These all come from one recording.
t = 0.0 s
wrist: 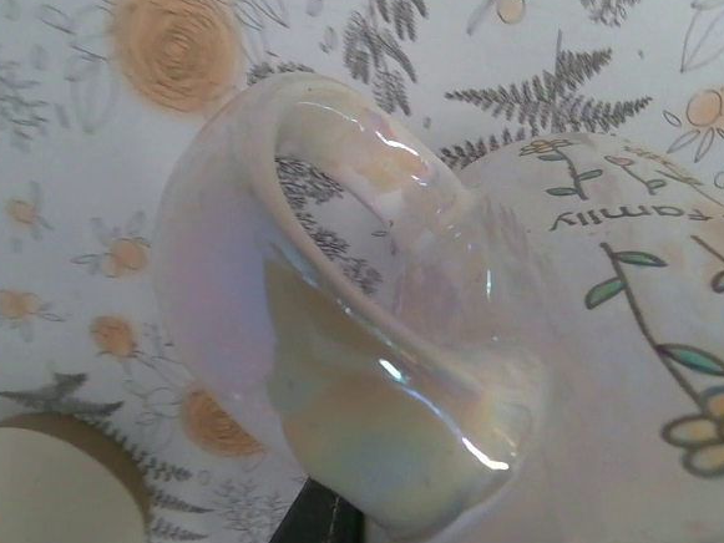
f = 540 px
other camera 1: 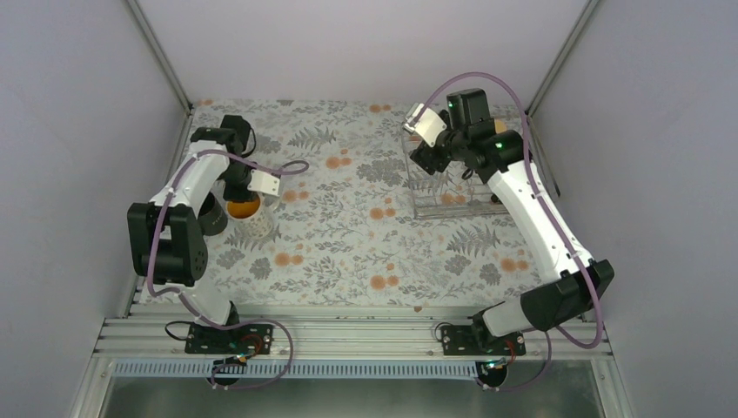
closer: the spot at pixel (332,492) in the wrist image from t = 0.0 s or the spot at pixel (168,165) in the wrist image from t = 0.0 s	spot at pixel (332,492) in the wrist image from t = 0.0 s
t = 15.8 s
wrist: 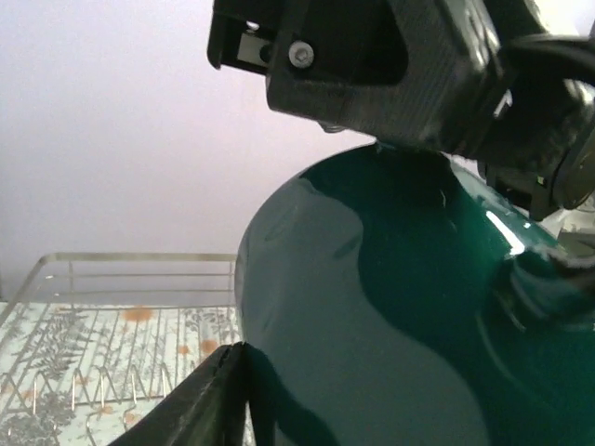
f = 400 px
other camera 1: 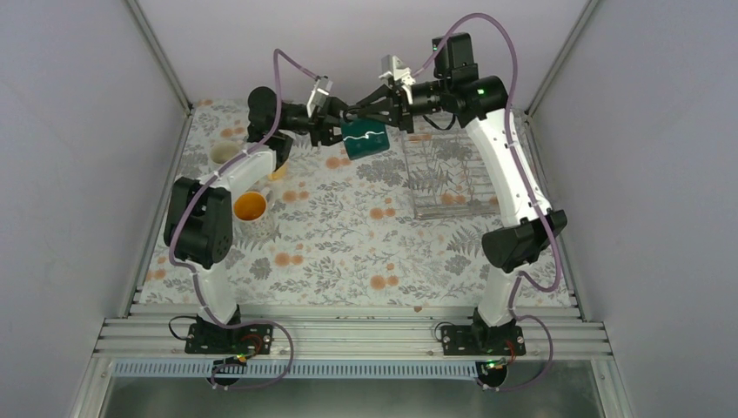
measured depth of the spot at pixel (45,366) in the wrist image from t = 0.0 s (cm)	23.0
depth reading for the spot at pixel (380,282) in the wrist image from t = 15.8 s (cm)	6.9
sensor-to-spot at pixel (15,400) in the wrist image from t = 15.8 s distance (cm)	49.4
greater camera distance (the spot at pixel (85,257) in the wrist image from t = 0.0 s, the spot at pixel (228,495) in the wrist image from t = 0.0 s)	spot at pixel (228,495) in the wrist image from t = 0.0 s
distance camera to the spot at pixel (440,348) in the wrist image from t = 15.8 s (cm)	5.9
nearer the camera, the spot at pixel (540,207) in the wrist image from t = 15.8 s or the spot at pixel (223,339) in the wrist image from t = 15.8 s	spot at pixel (540,207) in the wrist image from t = 15.8 s
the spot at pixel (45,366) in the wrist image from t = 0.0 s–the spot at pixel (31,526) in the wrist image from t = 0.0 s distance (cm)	6.5
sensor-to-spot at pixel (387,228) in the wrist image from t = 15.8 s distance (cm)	7.4
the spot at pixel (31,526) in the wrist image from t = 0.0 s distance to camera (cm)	19.4
